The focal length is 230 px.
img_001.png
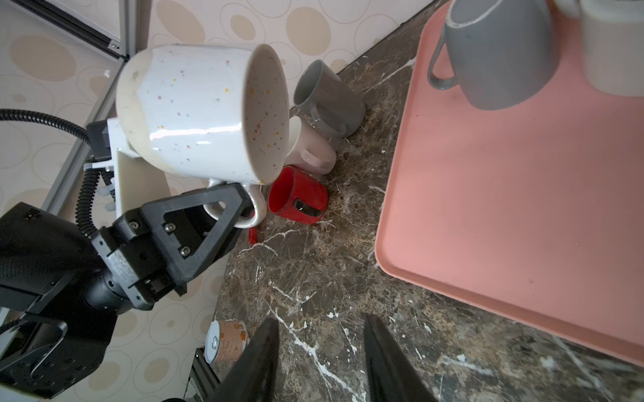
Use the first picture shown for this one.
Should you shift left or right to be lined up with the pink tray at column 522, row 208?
right
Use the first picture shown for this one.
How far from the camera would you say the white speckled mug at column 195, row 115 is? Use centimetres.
12.9
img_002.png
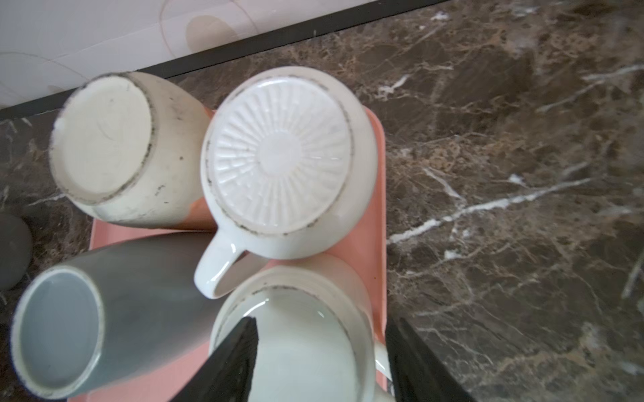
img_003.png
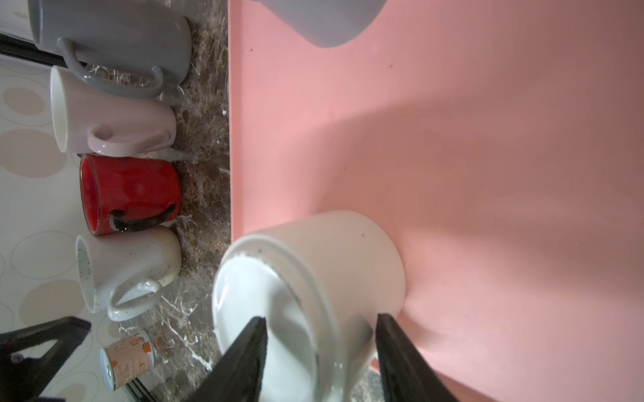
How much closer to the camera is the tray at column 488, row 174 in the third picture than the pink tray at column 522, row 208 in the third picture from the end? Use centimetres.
9.5
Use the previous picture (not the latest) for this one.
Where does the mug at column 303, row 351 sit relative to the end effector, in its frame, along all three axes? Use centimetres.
left 0.7, down 1.3 and back 0.1
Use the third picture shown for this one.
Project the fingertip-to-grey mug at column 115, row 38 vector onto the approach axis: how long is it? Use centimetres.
19.8
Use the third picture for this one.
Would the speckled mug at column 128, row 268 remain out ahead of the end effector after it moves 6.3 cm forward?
Yes.
